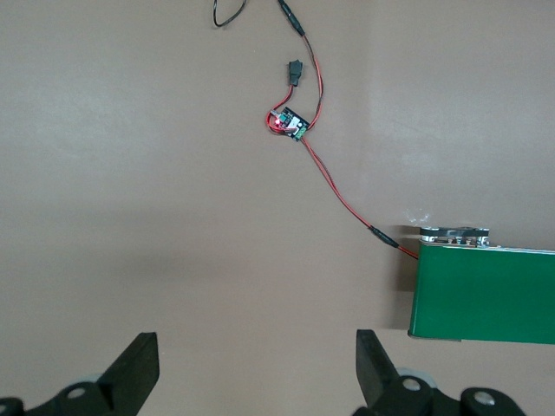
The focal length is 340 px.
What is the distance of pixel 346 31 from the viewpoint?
536 millimetres

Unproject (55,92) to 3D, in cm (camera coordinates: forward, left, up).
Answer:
(54.4, 36.7, 19.6)

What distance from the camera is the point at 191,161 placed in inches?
22.09

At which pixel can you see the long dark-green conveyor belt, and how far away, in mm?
[486,295], 521 mm

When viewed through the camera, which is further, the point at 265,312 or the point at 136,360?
the point at 265,312

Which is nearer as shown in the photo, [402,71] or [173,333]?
[402,71]

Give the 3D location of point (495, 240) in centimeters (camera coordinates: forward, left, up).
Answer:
(58.2, -37.6, -5.0)

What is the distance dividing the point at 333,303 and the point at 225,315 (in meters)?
0.192

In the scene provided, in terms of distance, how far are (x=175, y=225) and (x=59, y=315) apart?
10.50 inches

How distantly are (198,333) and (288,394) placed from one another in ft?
0.661

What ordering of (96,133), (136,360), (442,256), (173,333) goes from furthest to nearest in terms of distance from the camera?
(173,333) → (96,133) → (442,256) → (136,360)

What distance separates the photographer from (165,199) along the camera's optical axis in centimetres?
56.9

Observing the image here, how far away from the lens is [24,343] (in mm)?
596

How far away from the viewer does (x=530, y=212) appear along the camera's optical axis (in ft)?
1.890

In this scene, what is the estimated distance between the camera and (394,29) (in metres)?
0.536

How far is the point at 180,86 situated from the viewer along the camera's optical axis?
54.5cm

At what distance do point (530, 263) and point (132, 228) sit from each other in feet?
2.120

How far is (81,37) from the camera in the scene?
53.4cm
